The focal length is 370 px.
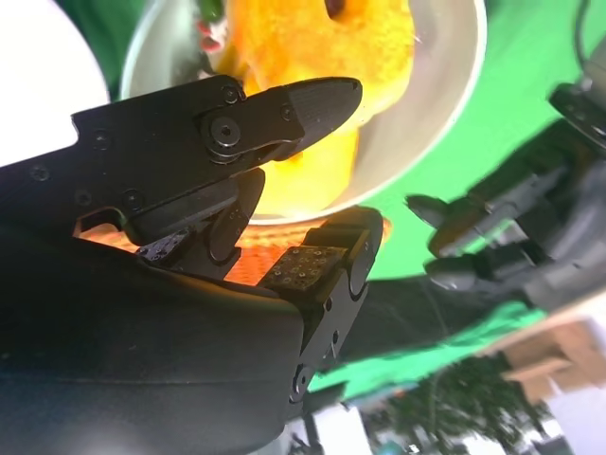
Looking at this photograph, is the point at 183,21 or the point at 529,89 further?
the point at 529,89

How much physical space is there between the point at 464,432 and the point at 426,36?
13.796 feet

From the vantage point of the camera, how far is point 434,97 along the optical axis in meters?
0.24

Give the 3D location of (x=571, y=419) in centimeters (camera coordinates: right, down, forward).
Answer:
(145.8, 106.5, 201.0)

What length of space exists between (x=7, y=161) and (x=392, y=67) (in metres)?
0.28

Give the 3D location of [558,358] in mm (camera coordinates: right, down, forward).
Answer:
(1218, 642, 1765)

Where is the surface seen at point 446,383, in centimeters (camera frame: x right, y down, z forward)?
(132.5, 149.4, 347.8)

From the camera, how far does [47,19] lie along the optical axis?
20.5cm

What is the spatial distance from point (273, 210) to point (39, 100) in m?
0.17

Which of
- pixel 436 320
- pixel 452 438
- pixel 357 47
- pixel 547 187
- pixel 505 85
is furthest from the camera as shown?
pixel 452 438

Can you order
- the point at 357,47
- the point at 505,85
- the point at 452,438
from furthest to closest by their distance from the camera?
the point at 452,438 → the point at 505,85 → the point at 357,47

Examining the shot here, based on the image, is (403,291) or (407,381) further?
(407,381)

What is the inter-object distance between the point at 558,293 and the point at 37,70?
2.08 m

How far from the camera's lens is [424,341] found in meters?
0.98

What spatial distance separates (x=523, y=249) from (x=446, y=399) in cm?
374.3

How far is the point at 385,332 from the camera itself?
97.3 cm

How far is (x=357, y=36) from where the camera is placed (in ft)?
0.60

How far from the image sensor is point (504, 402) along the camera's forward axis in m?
3.56

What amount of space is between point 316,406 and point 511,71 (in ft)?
3.59

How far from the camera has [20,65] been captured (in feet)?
0.73

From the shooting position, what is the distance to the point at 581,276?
64.74 inches

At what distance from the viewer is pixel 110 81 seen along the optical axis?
0.809 ft
